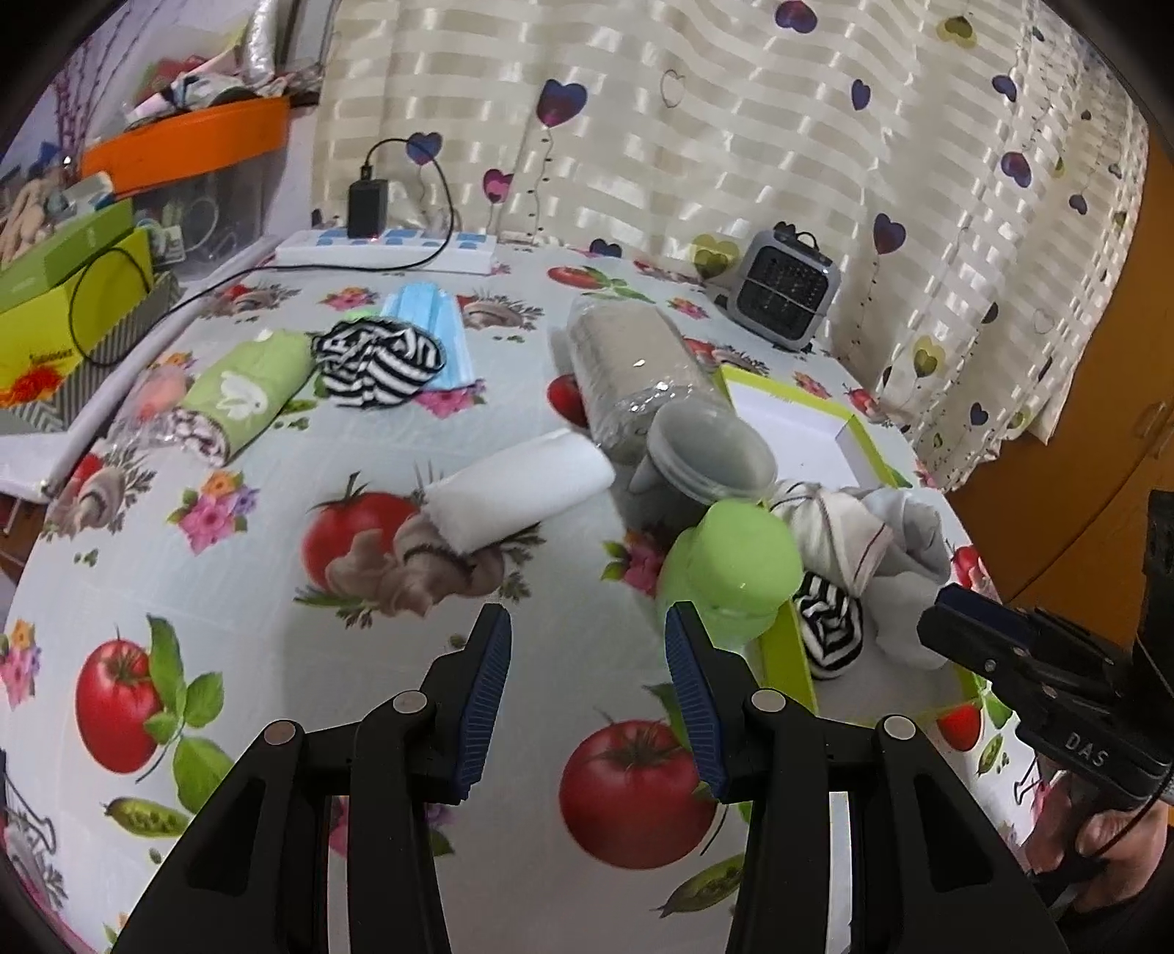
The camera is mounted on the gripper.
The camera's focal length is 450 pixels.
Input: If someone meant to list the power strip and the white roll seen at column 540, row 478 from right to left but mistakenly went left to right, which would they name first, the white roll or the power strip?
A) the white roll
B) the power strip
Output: B
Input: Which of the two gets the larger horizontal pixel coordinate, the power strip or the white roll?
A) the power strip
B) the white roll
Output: B
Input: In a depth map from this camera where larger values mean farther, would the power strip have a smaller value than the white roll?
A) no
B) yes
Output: A
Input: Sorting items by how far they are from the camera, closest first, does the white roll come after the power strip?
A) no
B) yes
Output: A
